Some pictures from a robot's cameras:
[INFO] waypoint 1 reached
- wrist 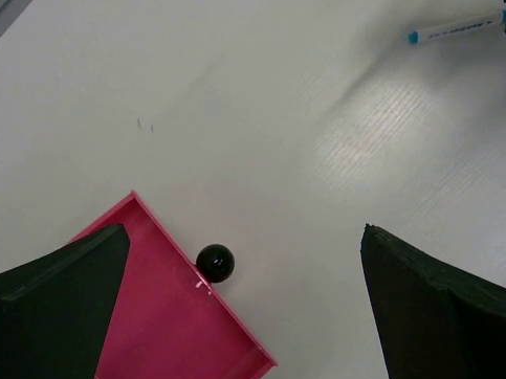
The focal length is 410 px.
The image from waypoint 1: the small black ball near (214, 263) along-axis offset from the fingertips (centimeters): 7.8
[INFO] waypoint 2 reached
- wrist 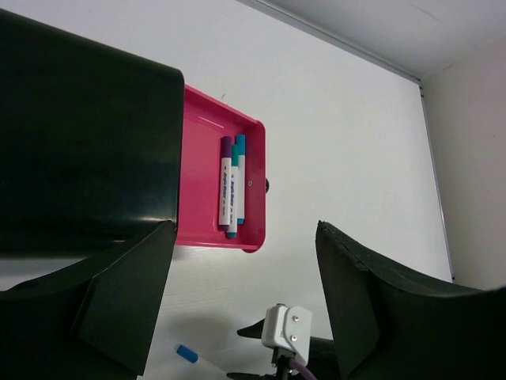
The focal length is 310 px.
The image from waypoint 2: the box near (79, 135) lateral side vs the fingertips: left
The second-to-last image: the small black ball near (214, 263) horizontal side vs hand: left
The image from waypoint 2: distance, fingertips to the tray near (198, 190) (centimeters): 22.5
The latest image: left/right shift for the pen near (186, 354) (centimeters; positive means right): -9.0
